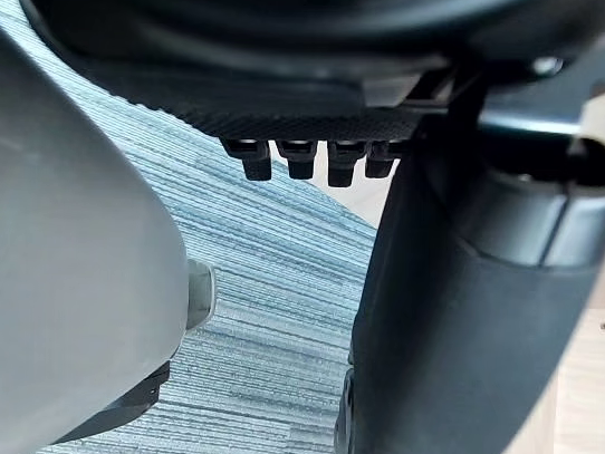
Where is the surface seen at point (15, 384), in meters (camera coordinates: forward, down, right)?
(0.066, 0.031, -0.056)

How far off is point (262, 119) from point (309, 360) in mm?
489

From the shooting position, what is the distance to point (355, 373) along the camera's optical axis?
0.222ft

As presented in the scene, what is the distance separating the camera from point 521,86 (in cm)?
4.5

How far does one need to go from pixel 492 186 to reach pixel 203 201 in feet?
1.598

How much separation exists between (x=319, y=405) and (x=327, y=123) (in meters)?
0.520

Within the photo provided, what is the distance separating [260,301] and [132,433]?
220 mm

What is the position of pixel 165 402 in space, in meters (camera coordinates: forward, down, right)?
(0.429, 0.224, -0.174)

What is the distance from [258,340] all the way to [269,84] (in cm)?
47.7

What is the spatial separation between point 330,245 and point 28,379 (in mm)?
500

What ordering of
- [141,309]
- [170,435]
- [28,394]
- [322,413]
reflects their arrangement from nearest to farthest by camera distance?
[28,394] < [141,309] < [170,435] < [322,413]

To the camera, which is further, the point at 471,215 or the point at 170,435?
the point at 170,435

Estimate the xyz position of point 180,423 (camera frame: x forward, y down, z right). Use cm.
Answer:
(43.1, 25.3, -15.7)

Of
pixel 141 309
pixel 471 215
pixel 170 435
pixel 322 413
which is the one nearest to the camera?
pixel 471 215

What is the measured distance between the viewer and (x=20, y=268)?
0.064 meters

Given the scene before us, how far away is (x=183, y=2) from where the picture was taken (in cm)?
4.2

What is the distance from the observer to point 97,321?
8.2 centimetres

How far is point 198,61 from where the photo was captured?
48mm

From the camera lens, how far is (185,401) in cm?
43.8

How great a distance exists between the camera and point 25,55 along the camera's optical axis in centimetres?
6.5

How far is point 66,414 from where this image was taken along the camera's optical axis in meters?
0.081

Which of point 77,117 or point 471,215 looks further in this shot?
point 77,117

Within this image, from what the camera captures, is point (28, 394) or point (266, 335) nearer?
point (28, 394)
